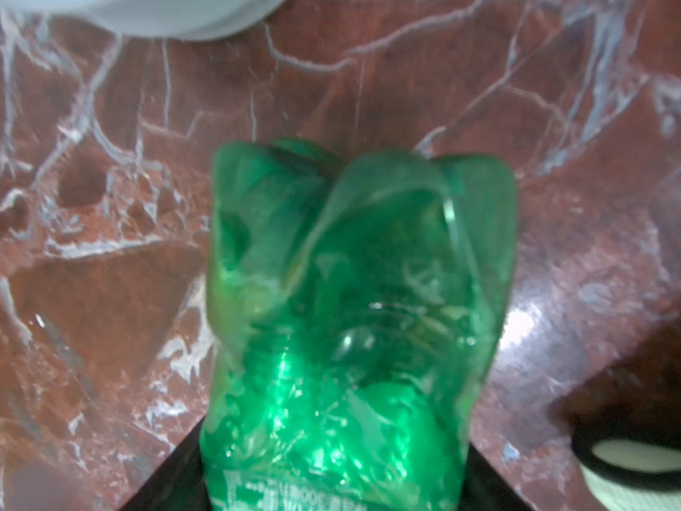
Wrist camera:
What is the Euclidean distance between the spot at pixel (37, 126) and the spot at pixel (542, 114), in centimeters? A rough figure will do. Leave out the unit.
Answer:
16
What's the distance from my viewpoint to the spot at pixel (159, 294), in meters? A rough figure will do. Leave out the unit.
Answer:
0.11
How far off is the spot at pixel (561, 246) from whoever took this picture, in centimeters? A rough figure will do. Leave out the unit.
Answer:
9
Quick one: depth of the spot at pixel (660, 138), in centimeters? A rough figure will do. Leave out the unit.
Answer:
8
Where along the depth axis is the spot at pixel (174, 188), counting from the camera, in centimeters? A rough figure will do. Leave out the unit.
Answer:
10
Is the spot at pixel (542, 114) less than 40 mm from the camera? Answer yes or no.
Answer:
no
